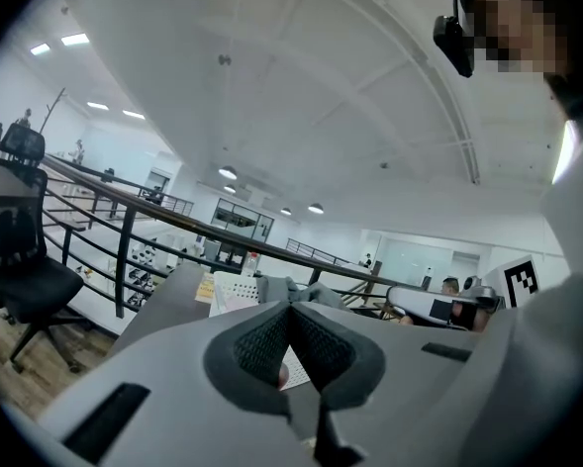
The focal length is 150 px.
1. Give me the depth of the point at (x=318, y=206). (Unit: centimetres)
497
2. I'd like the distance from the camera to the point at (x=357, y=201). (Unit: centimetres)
476
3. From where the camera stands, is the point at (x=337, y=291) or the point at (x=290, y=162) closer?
point at (x=337, y=291)
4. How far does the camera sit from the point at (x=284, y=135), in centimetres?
339
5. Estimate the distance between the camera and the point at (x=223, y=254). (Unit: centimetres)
771
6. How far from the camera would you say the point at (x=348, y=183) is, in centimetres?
459
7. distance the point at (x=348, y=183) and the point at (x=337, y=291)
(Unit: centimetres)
417
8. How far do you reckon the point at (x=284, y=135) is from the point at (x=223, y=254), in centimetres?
671
